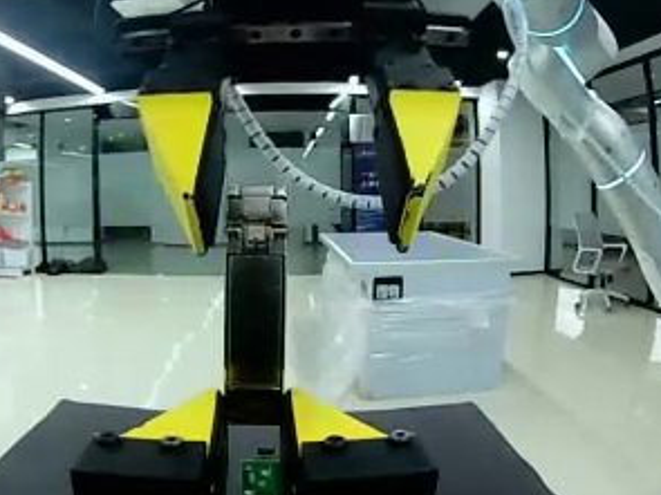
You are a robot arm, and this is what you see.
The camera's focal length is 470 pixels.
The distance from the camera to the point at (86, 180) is 5339 millimeters.
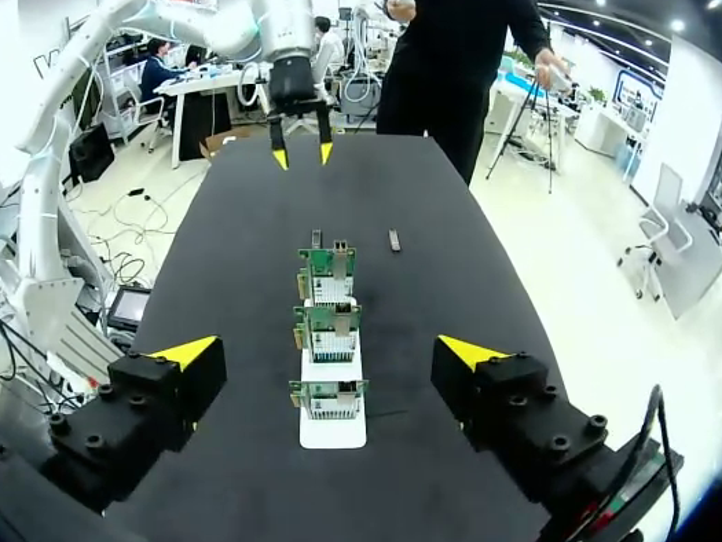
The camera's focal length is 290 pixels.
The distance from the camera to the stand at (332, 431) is 319 millimeters.
